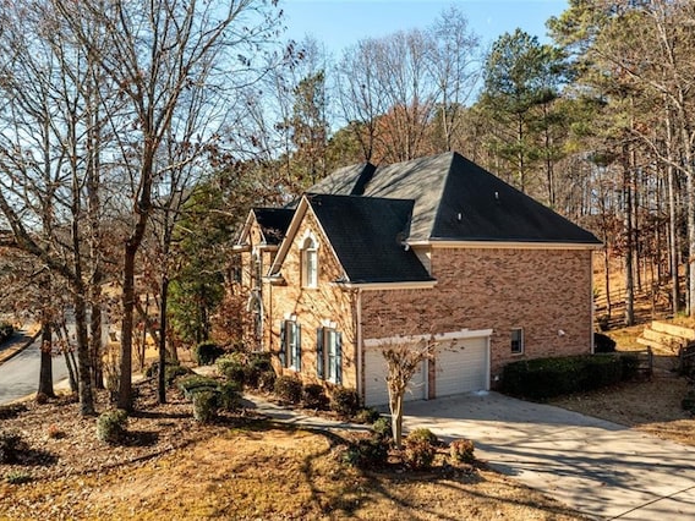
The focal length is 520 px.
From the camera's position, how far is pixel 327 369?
686 inches

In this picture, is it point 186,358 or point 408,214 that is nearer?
point 408,214

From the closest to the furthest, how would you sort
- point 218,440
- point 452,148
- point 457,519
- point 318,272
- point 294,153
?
point 457,519, point 218,440, point 318,272, point 294,153, point 452,148

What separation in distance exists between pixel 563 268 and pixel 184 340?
68.7 feet

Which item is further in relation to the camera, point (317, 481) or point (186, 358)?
point (186, 358)

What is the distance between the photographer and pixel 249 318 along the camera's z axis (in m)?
23.0

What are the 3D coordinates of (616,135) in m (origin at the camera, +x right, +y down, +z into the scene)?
(13.64, -6.37, 26.70)

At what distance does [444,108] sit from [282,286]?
22.1 metres

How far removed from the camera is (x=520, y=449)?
12.5 metres

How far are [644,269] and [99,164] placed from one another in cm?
4293

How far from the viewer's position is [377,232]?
58.0 feet

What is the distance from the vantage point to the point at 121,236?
16717 millimetres

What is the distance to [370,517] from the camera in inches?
364

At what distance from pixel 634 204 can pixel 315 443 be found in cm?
2966

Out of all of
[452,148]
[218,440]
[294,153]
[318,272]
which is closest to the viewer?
[218,440]

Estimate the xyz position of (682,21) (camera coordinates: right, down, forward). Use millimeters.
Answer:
(11765, -8417, 18548)

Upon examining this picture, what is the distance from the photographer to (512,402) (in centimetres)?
1661

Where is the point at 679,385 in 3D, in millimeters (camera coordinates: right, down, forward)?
(11559, 4368, 18354)

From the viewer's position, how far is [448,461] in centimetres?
1153

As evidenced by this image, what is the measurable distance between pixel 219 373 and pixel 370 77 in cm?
2534

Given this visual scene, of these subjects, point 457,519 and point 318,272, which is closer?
point 457,519

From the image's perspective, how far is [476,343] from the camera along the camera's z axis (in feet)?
59.1

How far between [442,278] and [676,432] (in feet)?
24.6
